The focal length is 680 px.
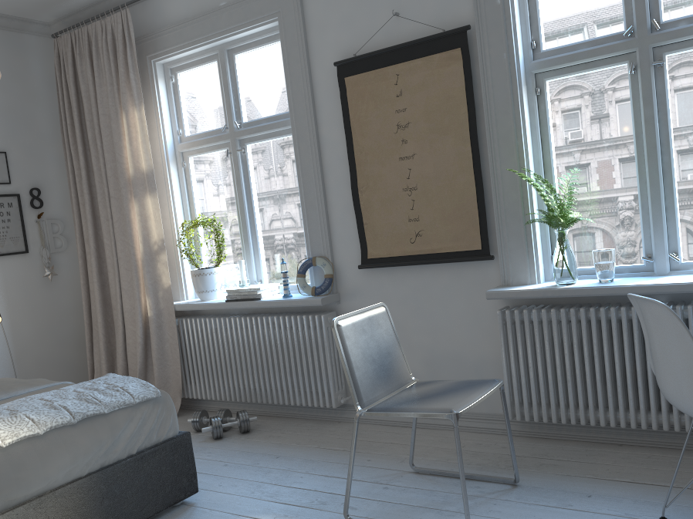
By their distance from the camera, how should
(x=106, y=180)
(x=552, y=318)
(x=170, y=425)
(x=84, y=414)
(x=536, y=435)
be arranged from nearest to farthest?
(x=84, y=414), (x=170, y=425), (x=552, y=318), (x=536, y=435), (x=106, y=180)

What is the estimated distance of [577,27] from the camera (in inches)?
126

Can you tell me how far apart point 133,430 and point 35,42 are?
11.3 ft

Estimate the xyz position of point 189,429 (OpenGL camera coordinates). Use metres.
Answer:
(-0.97, -1.05, -4.18)

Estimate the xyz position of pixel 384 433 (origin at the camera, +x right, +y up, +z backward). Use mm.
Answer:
(206, -941, -3669)

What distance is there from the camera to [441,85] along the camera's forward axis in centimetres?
342

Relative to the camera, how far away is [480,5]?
130 inches

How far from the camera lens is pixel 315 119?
3.89 m

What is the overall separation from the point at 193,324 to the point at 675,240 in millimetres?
2862

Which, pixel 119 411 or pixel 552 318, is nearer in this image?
pixel 119 411

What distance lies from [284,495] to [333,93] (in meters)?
2.14

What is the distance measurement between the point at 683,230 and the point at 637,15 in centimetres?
96

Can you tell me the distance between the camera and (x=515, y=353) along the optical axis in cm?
330

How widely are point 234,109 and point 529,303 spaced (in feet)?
7.27

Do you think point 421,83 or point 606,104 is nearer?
point 606,104

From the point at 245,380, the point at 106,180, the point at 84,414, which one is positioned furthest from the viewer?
the point at 106,180

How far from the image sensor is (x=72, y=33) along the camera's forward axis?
4656 mm

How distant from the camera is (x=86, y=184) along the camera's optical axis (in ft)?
15.3

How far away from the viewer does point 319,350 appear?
3942mm

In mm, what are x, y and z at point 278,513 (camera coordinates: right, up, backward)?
(-279, -1049, -2797)

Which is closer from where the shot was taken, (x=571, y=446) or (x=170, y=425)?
(x=170, y=425)

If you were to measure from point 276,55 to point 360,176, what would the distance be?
39.8 inches

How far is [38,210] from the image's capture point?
4.87 meters
